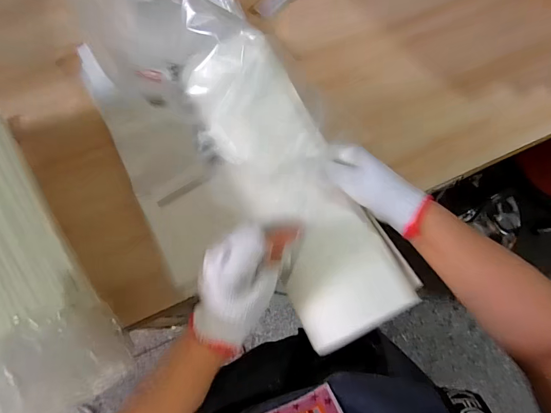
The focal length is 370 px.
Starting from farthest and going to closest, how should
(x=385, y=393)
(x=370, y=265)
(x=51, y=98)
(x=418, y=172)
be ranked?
(x=51, y=98)
(x=418, y=172)
(x=370, y=265)
(x=385, y=393)

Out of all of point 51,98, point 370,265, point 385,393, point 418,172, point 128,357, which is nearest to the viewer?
point 385,393

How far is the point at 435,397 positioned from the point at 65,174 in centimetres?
64.7

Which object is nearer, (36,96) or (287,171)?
(287,171)

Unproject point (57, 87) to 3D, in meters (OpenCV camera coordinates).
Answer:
(-0.406, -0.226, 0.704)

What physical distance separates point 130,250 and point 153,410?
12.91 inches

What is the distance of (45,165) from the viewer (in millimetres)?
653

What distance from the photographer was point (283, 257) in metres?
0.35

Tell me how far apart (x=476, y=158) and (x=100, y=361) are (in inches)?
25.57

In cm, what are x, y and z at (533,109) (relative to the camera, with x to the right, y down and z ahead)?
(48.7, -18.5, 66.4)

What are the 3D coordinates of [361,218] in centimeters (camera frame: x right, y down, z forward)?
(9.4, 1.2, 39.8)

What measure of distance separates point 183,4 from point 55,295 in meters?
0.35

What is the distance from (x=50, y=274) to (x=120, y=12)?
1.003 ft

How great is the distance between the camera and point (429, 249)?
38.2 centimetres

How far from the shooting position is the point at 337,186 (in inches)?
15.62

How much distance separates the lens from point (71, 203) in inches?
25.20

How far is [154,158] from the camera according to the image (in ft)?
1.95

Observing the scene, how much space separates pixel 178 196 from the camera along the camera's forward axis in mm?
588

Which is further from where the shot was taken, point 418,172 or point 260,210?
point 418,172

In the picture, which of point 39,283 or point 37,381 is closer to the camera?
point 37,381

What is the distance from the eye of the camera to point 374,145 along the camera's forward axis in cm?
64.7

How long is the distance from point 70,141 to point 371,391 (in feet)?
2.13

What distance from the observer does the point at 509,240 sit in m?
1.56
